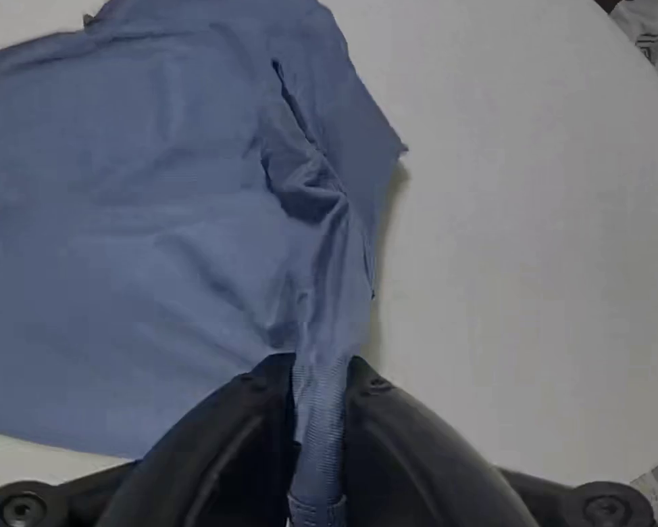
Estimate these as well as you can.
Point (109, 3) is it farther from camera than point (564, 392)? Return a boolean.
true
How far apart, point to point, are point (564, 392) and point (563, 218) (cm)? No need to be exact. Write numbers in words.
ten centimetres
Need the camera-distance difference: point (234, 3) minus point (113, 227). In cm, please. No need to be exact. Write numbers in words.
nine centimetres
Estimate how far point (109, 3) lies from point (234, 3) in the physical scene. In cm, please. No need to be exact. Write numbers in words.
fourteen centimetres
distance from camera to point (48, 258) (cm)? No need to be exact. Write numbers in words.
eighteen centimetres
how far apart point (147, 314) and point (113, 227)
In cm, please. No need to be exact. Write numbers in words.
five centimetres
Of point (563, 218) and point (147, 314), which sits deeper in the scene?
point (563, 218)
